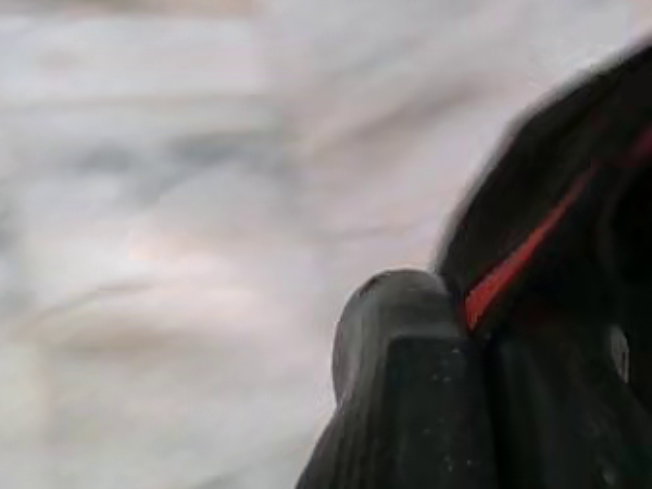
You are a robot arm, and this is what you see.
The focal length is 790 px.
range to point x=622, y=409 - 0.064 metres.
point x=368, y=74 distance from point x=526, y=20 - 0.217 metres.
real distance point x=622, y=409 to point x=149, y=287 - 0.741 metres.
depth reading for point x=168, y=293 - 0.777 metres.
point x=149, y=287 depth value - 0.779 metres.
